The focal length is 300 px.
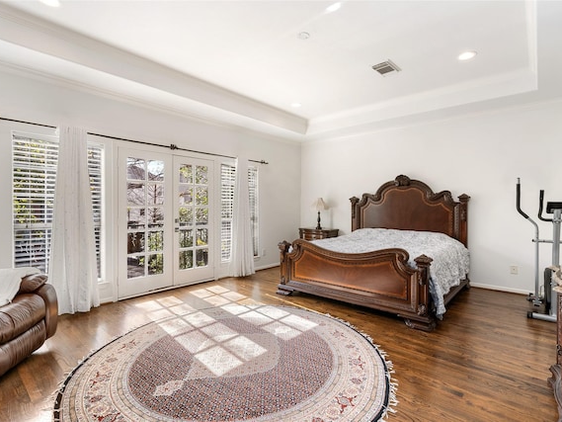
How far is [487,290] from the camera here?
4.20 meters

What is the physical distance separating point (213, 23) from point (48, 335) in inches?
118

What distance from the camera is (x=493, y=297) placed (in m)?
3.83

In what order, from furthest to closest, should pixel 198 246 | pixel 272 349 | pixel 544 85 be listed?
pixel 198 246
pixel 544 85
pixel 272 349

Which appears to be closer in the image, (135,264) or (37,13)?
(37,13)

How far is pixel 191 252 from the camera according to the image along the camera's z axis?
4.58 m

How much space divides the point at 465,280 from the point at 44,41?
5542mm

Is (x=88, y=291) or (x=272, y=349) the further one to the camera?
(x=88, y=291)

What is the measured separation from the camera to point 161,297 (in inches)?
154

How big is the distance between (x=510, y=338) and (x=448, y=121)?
3.18 m

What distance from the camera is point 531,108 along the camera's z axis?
3.91 metres

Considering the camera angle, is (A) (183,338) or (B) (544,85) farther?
(B) (544,85)

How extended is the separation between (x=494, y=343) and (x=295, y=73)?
11.2 ft

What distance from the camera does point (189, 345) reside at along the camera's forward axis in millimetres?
2540

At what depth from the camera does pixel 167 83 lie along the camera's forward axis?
355 cm

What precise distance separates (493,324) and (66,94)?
5.12 meters

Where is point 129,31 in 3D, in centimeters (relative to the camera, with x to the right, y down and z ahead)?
(-138, -165, 277)

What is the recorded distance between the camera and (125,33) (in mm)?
2802

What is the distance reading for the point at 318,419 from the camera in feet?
5.43

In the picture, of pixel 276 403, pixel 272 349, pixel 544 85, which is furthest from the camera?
pixel 544 85

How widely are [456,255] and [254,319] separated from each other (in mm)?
2666

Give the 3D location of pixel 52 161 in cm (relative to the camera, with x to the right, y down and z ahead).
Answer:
(-247, -54, 329)

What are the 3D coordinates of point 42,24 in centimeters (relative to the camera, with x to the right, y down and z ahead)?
(-209, -164, 266)
